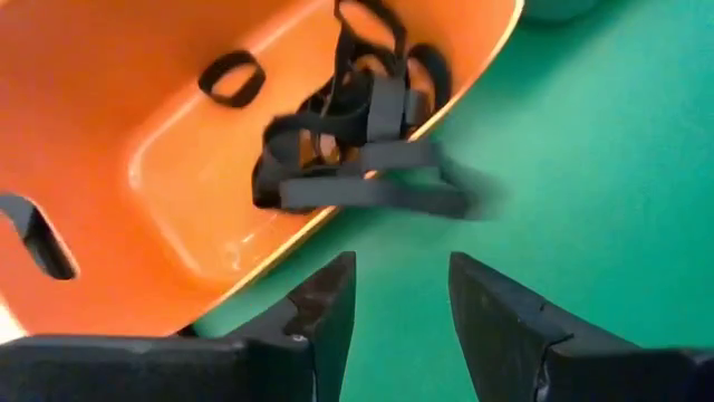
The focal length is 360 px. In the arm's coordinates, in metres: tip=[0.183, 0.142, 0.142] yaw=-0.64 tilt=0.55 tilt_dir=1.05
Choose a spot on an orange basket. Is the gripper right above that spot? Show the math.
Orange basket: pixel (127, 155)
Spot straight below the gripper: (390, 272)
Offset right in the picture ≈ -0.198 m
Offset up in the picture ≈ 0.087 m
Picture right, in the arm's axes = (cos(yaw), sin(yaw)) = (cos(-0.64), sin(-0.64)) = (0.802, -0.597)
Picture up, in the arm's axes = (-sin(yaw), cos(yaw)) = (0.597, 0.802)
Move = offset right · picture right + offset up · picture up = -0.198 · (0.802, -0.597) + 0.087 · (0.597, 0.802) = (-0.107, 0.188) m
Goal = tip + move = (0.183, 0.142) + (-0.107, 0.188) = (0.076, 0.330) m
Length of the move = √((-0.107)² + 0.188²) = 0.216 m
Lined up (within 0.02 m)? 0.216 ≥ 0.02, so no
